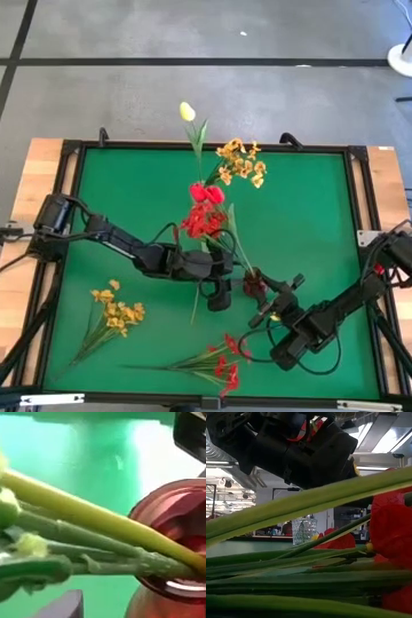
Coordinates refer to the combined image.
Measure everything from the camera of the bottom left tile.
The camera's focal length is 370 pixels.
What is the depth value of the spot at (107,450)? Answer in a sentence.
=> From where the picture was taken, the spot at (107,450) is about 364 mm away.
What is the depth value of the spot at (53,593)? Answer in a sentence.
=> From where the picture was taken, the spot at (53,593) is about 225 mm away.
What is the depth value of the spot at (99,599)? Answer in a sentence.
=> From where the picture was taken, the spot at (99,599) is about 219 mm away.
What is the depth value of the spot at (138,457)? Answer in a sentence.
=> From where the picture was taken, the spot at (138,457) is about 352 mm away.
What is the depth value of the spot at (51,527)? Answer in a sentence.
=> From where the picture was taken, the spot at (51,527) is about 76 mm away.
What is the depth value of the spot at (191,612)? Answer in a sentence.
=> From where the picture was taken, the spot at (191,612) is about 113 mm away.
